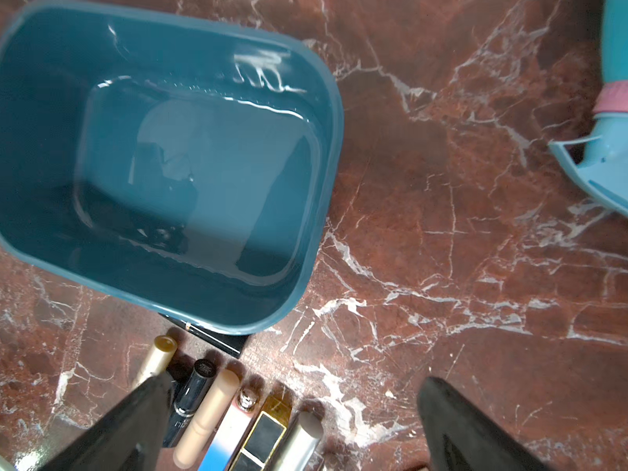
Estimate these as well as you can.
| the dark lipstick tube @ (185, 407) ahead of fingertips along the approach axis (millimetres) | 76 |
| shift to point the jaws at the dark lipstick tube @ (185, 407) (millimetres) | left by 93, down by 132 |
